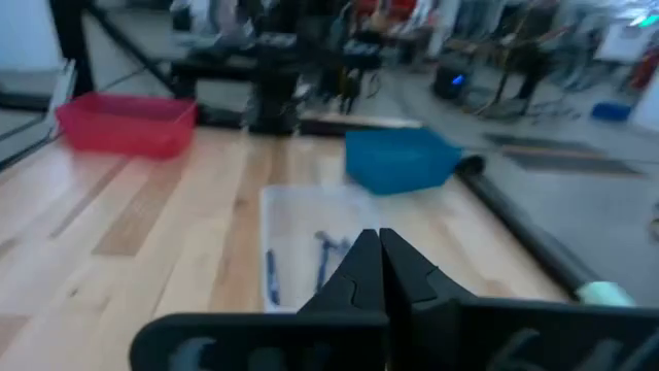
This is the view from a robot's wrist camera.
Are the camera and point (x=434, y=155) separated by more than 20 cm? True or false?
true

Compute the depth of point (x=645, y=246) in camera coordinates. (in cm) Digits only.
213.0

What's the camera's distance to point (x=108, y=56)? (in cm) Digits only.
66.9

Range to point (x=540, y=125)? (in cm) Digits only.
405.5

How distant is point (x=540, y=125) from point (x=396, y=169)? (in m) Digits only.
4.329

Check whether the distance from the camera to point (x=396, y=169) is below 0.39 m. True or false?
false

